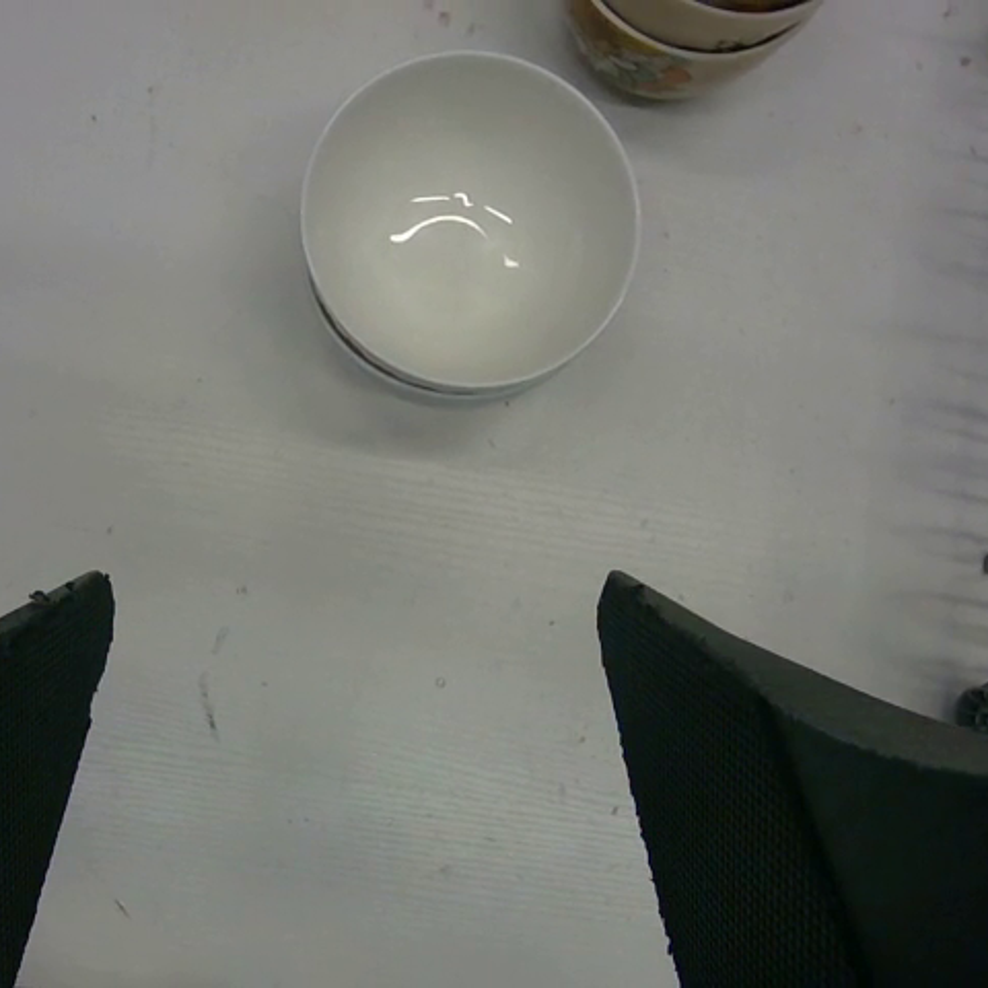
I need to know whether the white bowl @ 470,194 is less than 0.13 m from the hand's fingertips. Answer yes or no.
No
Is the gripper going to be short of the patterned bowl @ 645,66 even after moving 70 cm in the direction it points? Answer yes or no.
No
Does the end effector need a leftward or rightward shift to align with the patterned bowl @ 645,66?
Right
